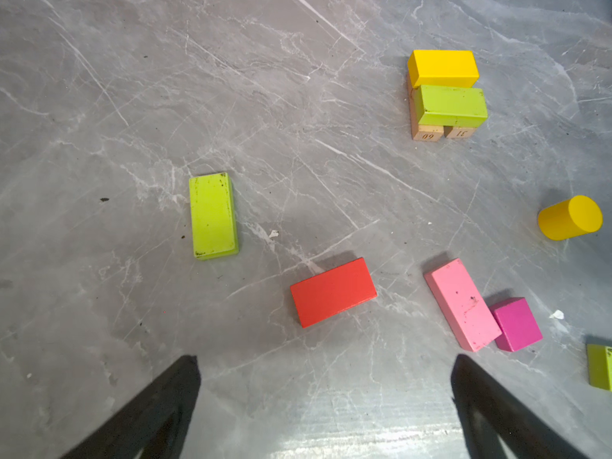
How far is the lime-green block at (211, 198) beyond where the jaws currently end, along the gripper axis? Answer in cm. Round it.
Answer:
Roughly 13 centimeters
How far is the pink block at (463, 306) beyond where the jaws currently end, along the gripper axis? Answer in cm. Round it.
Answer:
Roughly 9 centimeters
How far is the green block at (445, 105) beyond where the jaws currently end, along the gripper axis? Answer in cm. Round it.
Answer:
Roughly 19 centimeters
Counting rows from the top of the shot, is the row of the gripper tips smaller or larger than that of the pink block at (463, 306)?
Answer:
Larger
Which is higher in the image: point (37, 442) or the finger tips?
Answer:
The finger tips
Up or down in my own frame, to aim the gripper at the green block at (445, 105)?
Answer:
Up
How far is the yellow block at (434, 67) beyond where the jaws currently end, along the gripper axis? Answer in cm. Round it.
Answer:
Roughly 22 centimeters
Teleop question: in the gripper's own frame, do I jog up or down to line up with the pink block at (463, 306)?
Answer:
Down
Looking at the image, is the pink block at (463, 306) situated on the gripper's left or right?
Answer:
Right
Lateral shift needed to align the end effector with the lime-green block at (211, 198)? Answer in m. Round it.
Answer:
0.09 meters left
